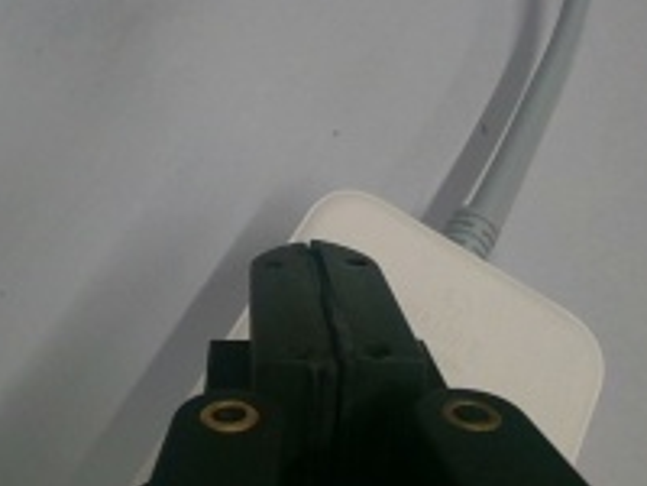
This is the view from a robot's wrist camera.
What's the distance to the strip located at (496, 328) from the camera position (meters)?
0.150 meters
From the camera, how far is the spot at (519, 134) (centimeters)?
21.2 centimeters
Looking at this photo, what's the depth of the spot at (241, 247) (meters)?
0.175 meters
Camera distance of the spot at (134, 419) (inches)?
5.9 inches
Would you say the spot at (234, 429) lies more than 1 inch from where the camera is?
yes
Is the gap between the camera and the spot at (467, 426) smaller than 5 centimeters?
no
